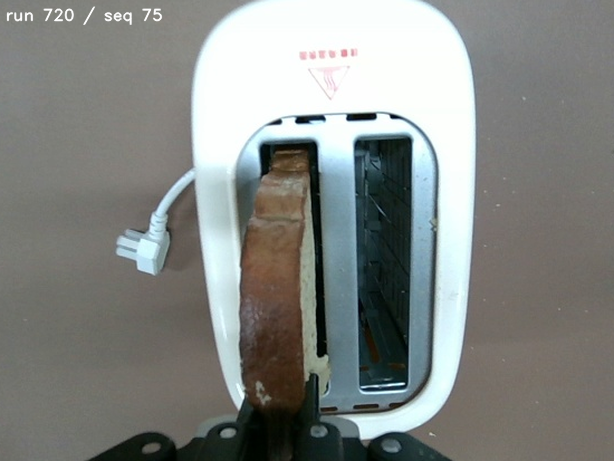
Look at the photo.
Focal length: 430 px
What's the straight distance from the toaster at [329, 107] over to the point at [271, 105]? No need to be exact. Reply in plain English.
Taking depth into account, the toaster at [329, 107] and the point at [271, 105] are 1 inch apart.
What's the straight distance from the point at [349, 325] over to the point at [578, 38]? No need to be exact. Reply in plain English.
The distance from the point at [349, 325] to the point at [578, 38] is 11 inches.
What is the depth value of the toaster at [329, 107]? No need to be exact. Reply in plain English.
The toaster at [329, 107] sits 7 inches from the camera.
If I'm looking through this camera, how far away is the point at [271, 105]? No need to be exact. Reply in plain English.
The point at [271, 105] appears at a camera distance of 7 inches.
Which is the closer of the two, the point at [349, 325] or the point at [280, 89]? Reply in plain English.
Of the point at [349, 325] and the point at [280, 89], the lower depth value goes to the point at [280, 89].
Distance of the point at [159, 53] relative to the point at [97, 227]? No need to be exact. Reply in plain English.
The distance separating the point at [97, 227] and the point at [159, 53] is roughly 6 inches.
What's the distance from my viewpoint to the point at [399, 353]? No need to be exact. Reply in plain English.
The distance between the lens and the point at [399, 353] is 9 inches.
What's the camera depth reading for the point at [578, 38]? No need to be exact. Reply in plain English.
The point at [578, 38] is at a depth of 13 inches.
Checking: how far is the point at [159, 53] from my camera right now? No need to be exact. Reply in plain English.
The photo places the point at [159, 53] at a depth of 13 inches.
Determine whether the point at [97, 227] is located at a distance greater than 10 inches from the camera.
Yes.
